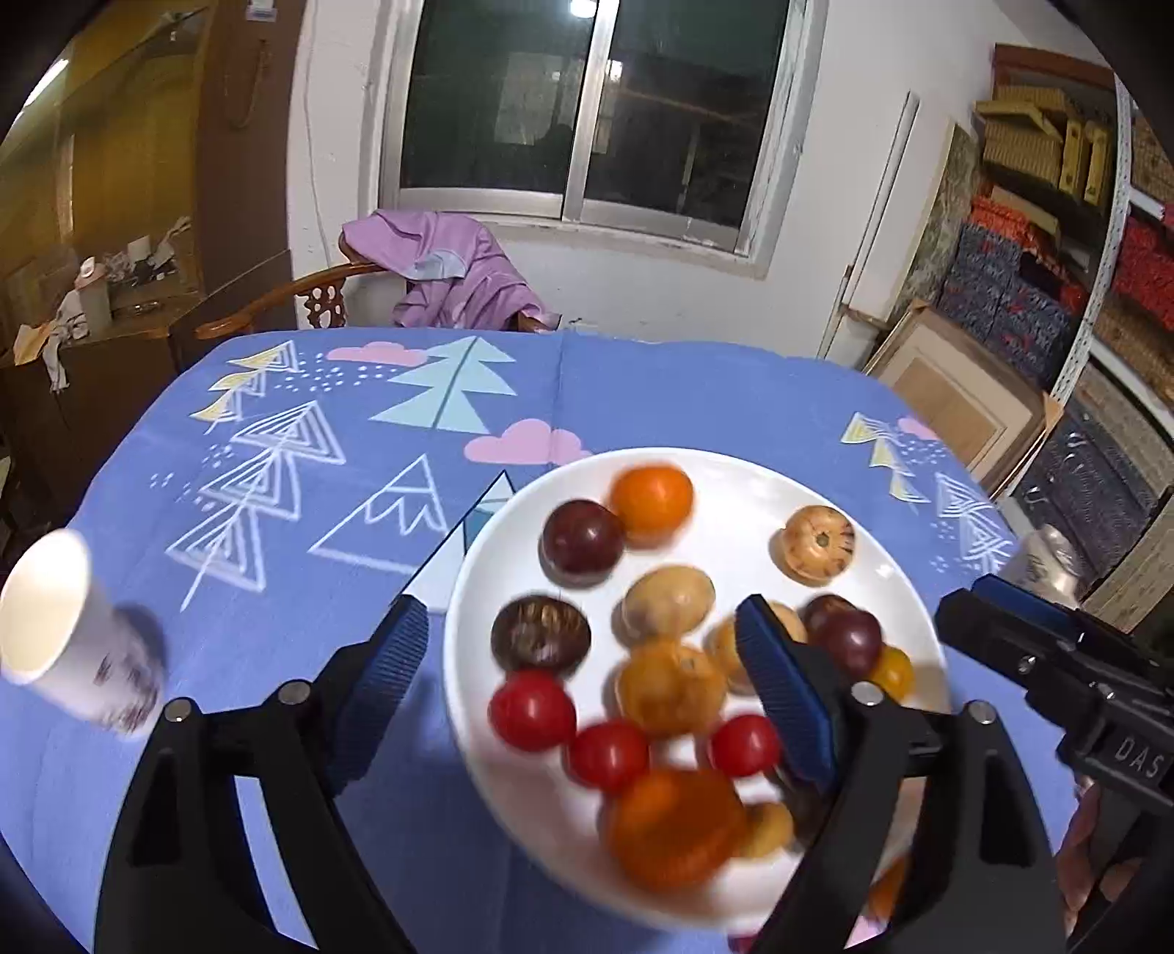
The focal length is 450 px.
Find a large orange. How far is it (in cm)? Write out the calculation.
Location: (650, 501)
Edges: (635, 467), (671, 535)
Size in the image = √((671 - 635)² + (535 - 467)²) = 77 px
True size ≈ 4.1 cm
Distance from the camera = focal length · true size / size in the image = 450 · 4.1 / 77 = 24.0 cm
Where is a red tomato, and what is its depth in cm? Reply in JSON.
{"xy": [532, 710], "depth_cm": 14.1}
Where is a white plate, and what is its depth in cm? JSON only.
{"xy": [743, 501], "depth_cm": 27.2}
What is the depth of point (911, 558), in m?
0.287
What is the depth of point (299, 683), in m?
0.070
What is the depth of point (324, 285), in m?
0.807
